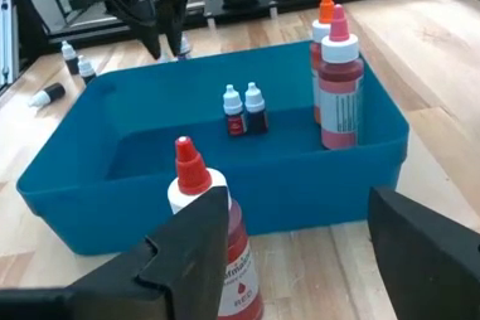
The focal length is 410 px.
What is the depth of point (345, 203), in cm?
26.8
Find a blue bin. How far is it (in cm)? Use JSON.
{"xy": [102, 166], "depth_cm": 37.5}
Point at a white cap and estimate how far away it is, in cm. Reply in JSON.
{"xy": [231, 97], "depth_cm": 37.5}
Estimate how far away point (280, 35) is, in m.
0.624
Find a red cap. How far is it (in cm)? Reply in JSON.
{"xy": [192, 173], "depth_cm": 17.3}
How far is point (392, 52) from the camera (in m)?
0.509
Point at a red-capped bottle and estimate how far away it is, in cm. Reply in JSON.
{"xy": [240, 304], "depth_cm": 21.2}
